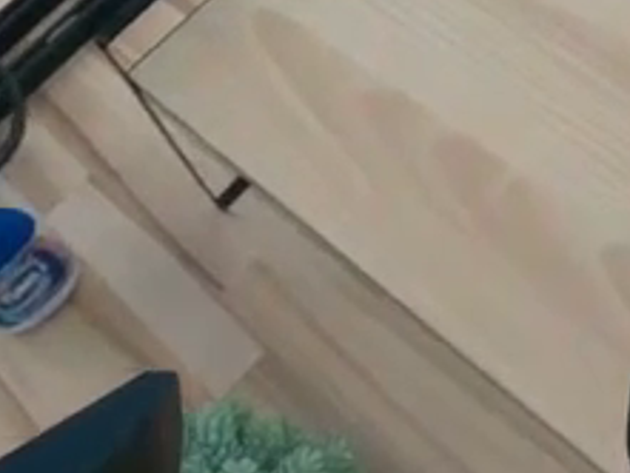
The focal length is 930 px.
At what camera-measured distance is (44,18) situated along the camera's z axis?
0.76 metres

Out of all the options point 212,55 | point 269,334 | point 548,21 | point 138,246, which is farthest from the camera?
point 138,246

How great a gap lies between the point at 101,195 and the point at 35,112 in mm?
107

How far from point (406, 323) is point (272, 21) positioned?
0.20 metres

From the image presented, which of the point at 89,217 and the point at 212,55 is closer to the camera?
the point at 212,55

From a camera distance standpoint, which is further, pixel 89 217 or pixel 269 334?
pixel 89 217

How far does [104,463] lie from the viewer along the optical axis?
0.260 ft

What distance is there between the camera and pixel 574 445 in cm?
36.1

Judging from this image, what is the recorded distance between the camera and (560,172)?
1.359 ft

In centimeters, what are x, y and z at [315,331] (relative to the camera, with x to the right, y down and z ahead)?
(0.0, 5.9, 57.6)

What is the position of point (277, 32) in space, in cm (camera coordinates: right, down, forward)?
(-2.0, -10.8, 49.7)

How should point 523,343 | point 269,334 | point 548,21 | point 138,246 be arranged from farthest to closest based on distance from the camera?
point 138,246
point 269,334
point 548,21
point 523,343

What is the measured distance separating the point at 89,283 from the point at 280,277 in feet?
0.45

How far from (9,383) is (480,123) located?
0.37 m

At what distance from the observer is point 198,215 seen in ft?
2.10

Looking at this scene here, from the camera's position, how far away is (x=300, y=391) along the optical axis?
0.56 meters

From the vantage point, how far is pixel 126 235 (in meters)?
0.65

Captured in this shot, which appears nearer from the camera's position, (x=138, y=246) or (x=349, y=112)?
(x=349, y=112)

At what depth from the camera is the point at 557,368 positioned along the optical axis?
375 mm

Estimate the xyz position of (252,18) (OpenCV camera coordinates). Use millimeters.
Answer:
(-34, -118, 506)

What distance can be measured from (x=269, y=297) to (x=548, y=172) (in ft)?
0.77

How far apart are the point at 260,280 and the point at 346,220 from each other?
0.18m

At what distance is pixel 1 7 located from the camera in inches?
31.24
